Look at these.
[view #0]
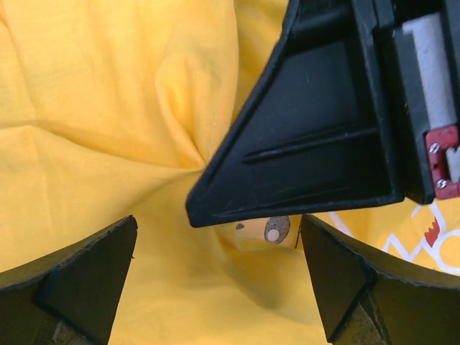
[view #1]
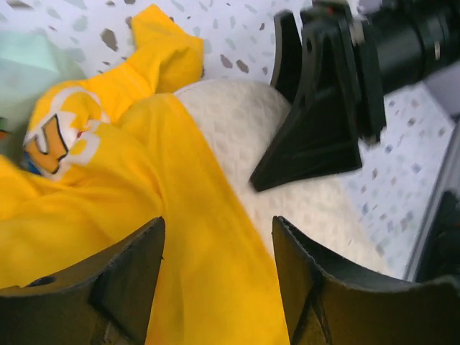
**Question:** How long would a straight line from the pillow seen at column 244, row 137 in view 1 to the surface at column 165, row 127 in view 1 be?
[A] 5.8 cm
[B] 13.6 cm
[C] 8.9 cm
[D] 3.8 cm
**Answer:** [A] 5.8 cm

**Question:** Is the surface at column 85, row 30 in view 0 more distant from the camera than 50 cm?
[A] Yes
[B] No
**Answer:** [B] No

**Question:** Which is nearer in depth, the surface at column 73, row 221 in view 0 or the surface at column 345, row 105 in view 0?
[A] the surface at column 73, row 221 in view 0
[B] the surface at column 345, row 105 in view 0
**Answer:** [B] the surface at column 345, row 105 in view 0

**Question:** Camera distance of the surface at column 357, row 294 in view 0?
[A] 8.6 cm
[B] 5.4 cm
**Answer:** [A] 8.6 cm

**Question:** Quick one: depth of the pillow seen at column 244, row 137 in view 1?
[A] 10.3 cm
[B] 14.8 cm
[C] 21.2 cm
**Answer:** [C] 21.2 cm

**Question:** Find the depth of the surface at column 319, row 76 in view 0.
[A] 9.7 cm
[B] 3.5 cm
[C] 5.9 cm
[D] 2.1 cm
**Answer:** [A] 9.7 cm

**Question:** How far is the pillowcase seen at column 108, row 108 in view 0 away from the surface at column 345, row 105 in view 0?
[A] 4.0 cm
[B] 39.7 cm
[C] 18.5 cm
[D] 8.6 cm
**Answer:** [C] 18.5 cm

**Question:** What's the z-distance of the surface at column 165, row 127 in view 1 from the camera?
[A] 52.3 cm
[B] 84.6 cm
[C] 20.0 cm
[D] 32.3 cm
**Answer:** [C] 20.0 cm

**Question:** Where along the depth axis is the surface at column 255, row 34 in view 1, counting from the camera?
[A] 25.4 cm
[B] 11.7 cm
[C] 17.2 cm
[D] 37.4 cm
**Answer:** [D] 37.4 cm

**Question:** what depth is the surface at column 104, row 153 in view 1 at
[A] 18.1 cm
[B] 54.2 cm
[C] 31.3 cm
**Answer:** [A] 18.1 cm

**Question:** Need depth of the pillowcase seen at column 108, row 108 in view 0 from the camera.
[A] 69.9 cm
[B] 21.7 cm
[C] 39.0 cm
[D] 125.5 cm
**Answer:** [B] 21.7 cm

